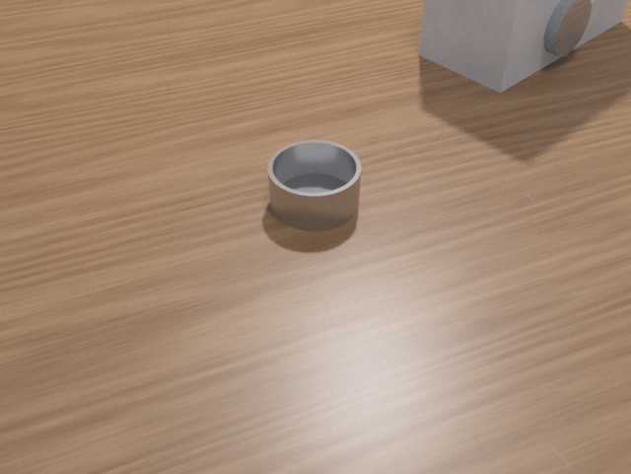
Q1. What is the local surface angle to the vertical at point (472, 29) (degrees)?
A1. 0

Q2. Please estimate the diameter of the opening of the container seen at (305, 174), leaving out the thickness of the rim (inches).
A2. 1.3

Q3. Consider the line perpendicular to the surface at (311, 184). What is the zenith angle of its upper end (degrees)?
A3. 0

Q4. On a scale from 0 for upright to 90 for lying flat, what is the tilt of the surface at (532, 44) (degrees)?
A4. 0

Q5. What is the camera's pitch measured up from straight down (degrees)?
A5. 48

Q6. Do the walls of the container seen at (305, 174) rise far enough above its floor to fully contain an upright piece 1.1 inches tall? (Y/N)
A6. N

